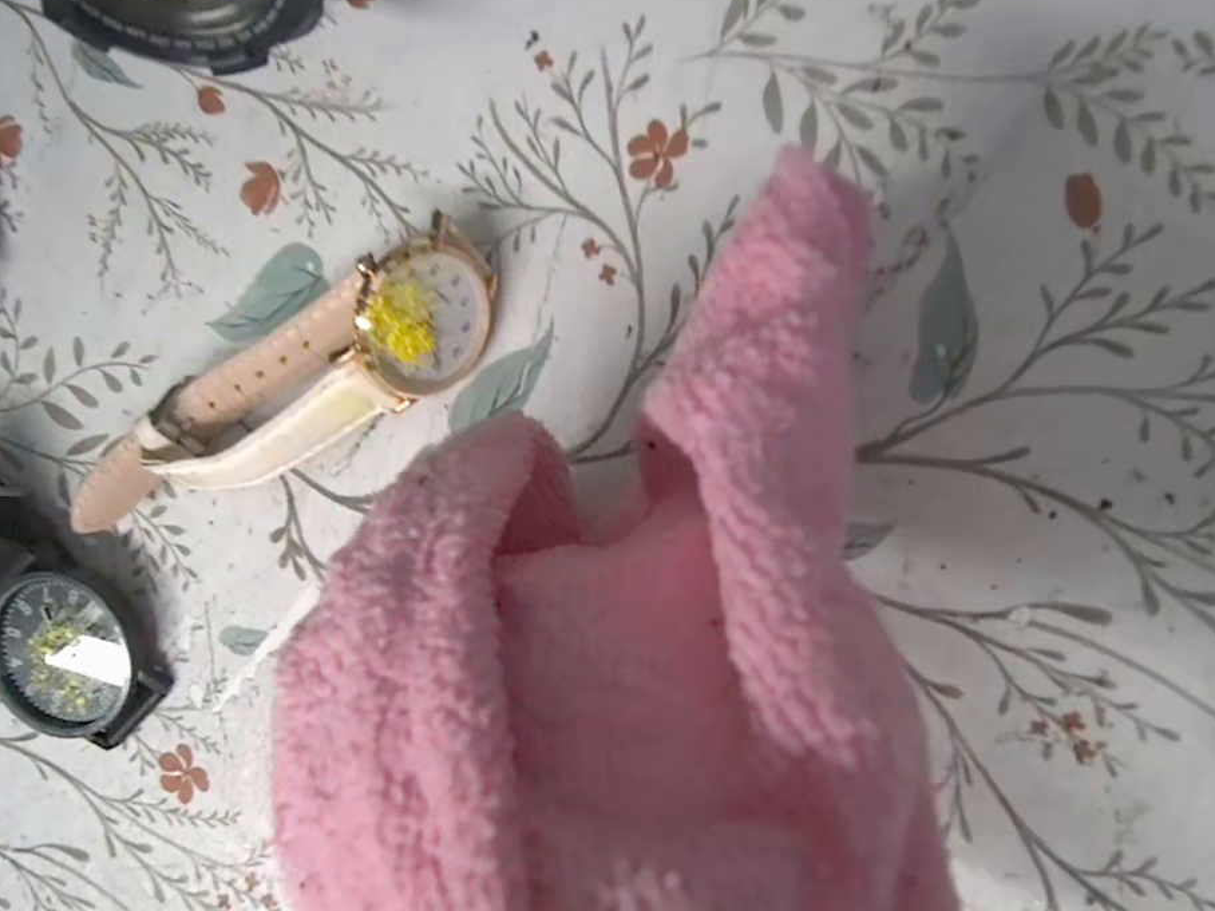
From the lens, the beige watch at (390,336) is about 18.7 cm away.
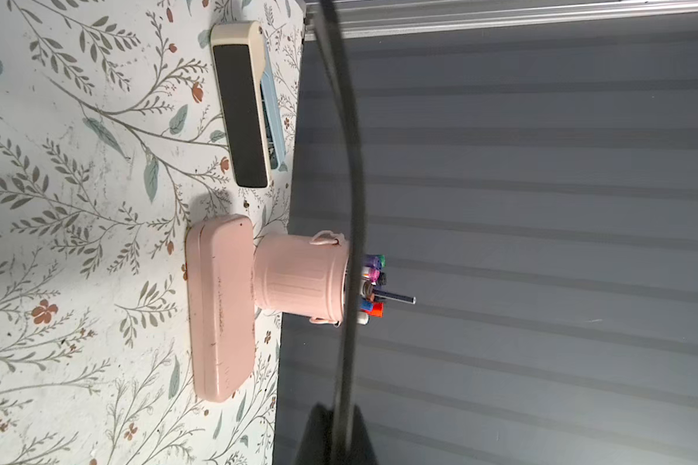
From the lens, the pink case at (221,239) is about 35.7 cm away.
